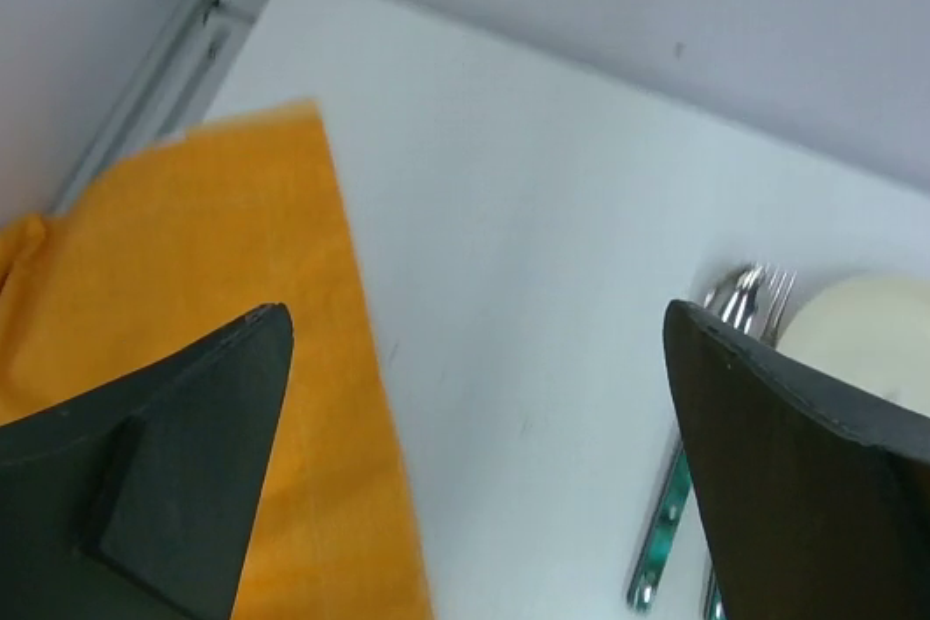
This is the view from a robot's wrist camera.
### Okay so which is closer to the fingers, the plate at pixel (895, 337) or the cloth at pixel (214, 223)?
the cloth

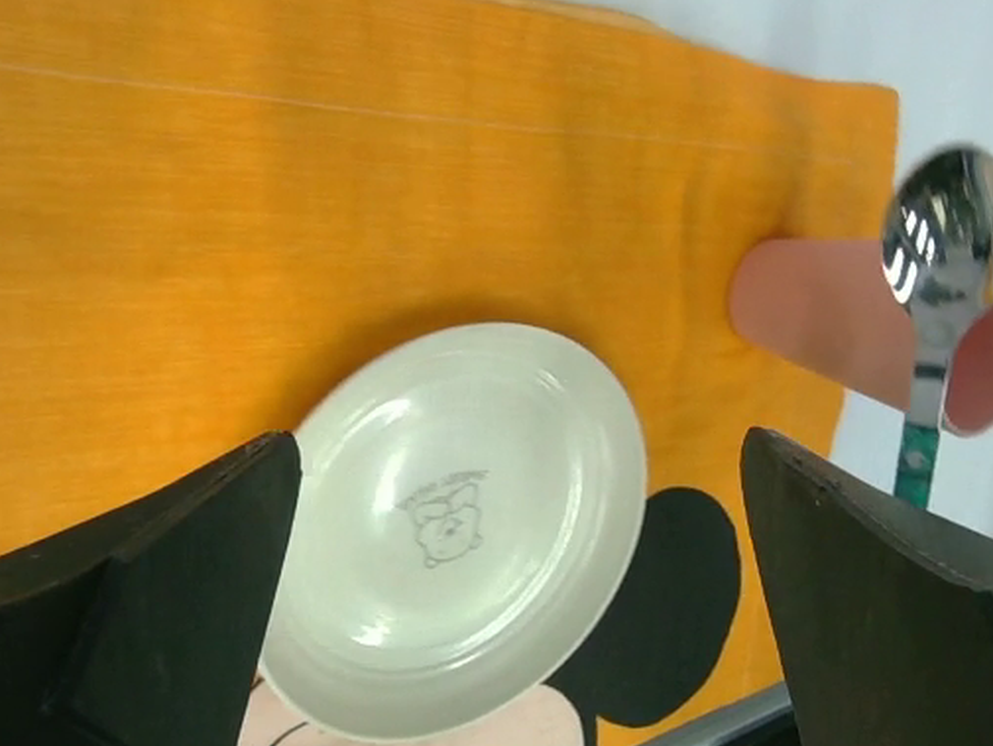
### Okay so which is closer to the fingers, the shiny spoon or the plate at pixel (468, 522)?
the shiny spoon

